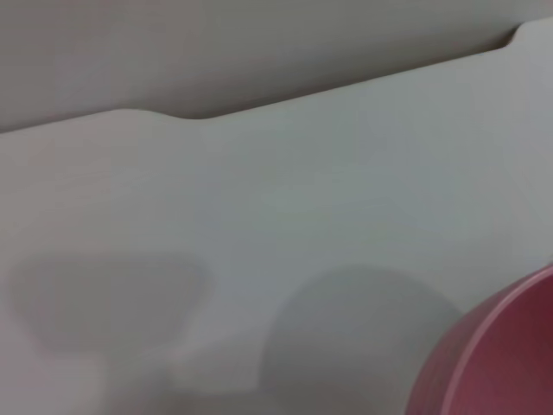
Operator: Of the two, point (83, 45) and point (264, 391), which one is farther back?
Robot: Point (83, 45).
Operator: How much distance separates the camera from point (187, 250) (metres)? No need to be exact.
Robot: 0.31 m.
Operator: Let me know whether point (122, 201) is farther from the camera than 0.7 m.
Robot: No.
Operator: Need to know if point (476, 156) is further from the camera than point (150, 372).
Robot: Yes.
Operator: Distance of point (187, 250) relative to point (476, 156) (metres)? No need to be exact.
Robot: 0.23 m.
Operator: So how far away from us is point (262, 397) in this picture (metres)? No need to be exact.
Robot: 0.27 m.
